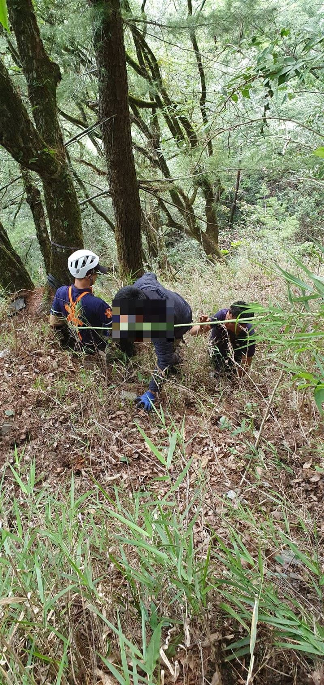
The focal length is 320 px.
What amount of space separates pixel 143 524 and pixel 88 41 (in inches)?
216

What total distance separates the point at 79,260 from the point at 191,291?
8.10 ft

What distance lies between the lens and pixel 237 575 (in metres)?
1.33

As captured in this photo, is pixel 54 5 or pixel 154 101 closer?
pixel 54 5

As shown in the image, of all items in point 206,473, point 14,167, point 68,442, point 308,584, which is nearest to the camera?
point 308,584

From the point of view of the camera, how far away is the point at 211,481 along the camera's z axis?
2.32 metres

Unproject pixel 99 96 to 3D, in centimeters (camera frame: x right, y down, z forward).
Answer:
(-78, -305, 402)

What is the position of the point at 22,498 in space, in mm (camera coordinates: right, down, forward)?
(-995, 1112, 2299)

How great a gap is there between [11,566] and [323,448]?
192 cm

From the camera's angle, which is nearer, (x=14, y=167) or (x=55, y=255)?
(x=55, y=255)

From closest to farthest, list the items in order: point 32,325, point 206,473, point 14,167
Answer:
point 206,473, point 32,325, point 14,167

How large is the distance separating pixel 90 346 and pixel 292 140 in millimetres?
2781

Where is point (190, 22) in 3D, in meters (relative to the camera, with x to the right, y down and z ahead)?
(0.50, -5.56, 5.62)

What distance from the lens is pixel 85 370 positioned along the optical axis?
3311 mm

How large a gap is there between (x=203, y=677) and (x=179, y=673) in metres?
0.15

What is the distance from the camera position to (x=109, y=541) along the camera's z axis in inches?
66.4

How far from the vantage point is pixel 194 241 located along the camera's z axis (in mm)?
10016

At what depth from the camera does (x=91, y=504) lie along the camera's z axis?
232 centimetres

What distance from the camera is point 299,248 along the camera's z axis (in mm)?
6090

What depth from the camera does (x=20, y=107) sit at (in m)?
3.45

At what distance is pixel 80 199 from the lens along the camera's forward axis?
8766mm

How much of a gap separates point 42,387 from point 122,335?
1.18m

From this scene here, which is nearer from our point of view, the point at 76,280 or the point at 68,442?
the point at 68,442
